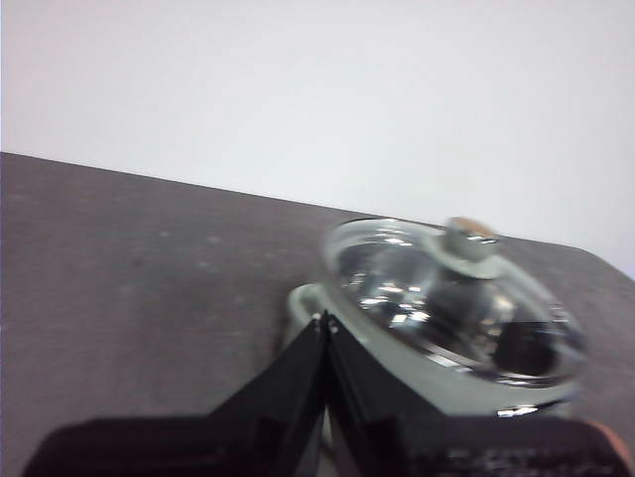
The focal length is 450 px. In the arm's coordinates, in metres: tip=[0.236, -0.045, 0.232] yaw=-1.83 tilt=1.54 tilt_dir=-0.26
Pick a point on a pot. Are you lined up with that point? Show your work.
Pot: pixel (397, 364)
Spot straight below the gripper: below the image
Offset right in the image ≈ 0.080 m
Offset up in the image ≈ 0.141 m
Image right, in the arm's axes = (cos(yaw), sin(yaw)) = (cos(-1.83), sin(-1.83)) = (-0.256, -0.967)
Image up, in the arm's axes = (-sin(yaw), cos(yaw)) = (0.967, -0.256)
Move = offset right * image right + offset up * image up = 0.080 * (-0.256, -0.967) + 0.141 * (0.967, -0.256) = (0.116, -0.113) m
Target = tip + move = (0.236, -0.045) + (0.116, -0.113) = (0.352, -0.158) m
Distance to move = sqrt(0.116^2 + (-0.113)^2) = 0.162 m
Lined up (within 0.02 m)? 0.162 >= 0.02, so no
